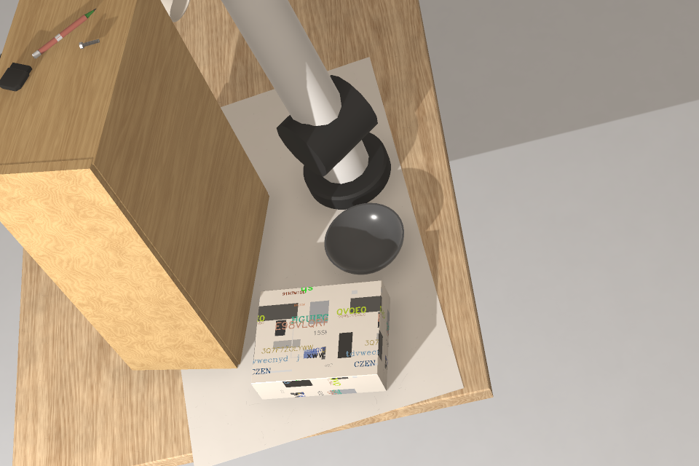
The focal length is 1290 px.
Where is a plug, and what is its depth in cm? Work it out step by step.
Position in the image: (15, 76)
Edges: (7, 89), (23, 64)
Size in the image = √((23 − 7)² + (89 − 64)²) = 30 px
Real size ≈ 3.9 cm
Distance = focal length × real size ÷ size in the image = 1290 × 3.9 ÷ 30 = 167.7 cm
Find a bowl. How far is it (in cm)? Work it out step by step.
Position in the image: (364, 239)
Edges: (325, 239), (403, 239)
Size in the image = 403 − 325 = 78 px
Real size ≈ 12.3 cm
Distance = focal length × real size ÷ size in the image = 1290 × 12.3 ÷ 78 = 203.4 cm
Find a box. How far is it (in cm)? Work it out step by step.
Position in the image: (322, 341)
Edges: (255, 344), (388, 335)
Size in the image = √((388 − 255)² + (344 − 335)²) = 133 px
Real size ≈ 19.8 cm
Distance = focal length × real size ÷ size in the image = 1290 × 19.8 ÷ 133 = 192.0 cm
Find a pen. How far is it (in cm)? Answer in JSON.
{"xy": [62, 34], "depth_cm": 166.9}
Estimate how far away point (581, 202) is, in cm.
277.0
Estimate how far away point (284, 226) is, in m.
2.090
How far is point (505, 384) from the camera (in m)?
2.586
